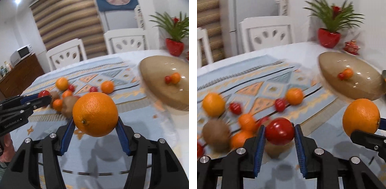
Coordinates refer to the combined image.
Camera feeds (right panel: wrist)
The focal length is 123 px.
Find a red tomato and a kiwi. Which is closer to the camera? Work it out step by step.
Red tomato: pixel (279, 131), depth ~ 10.8 cm
Kiwi: pixel (216, 133), depth ~ 18.1 cm
Depths: 10.8 < 18.1
Answer: red tomato
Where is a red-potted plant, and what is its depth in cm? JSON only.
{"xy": [329, 37], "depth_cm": 63.0}
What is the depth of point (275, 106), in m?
0.268
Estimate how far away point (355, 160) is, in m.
0.062
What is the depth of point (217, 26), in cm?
128.8
